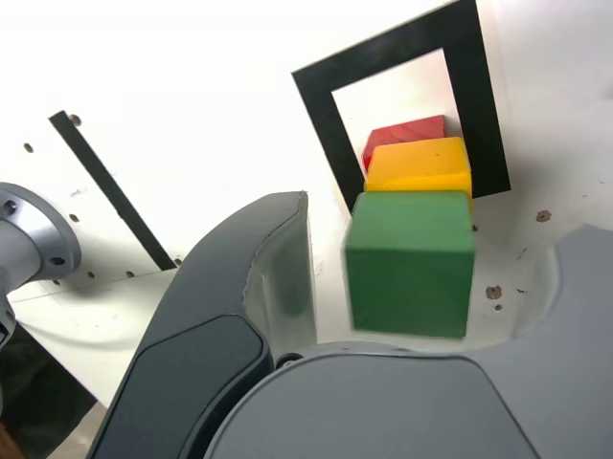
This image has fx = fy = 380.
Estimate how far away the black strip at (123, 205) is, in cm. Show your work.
Physical size ~ 15.0 cm
Endpoints: (56, 114), (170, 269)
Size in pixels = sqrt((170 - 56)**2 + (269 - 114)**2) = 192 px
Depth = focal length * physical size / size in pixels = 380 * 15.0 / 192 = 29.7 cm
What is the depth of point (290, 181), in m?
0.253
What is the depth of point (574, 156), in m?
0.197
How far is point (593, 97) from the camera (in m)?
0.181
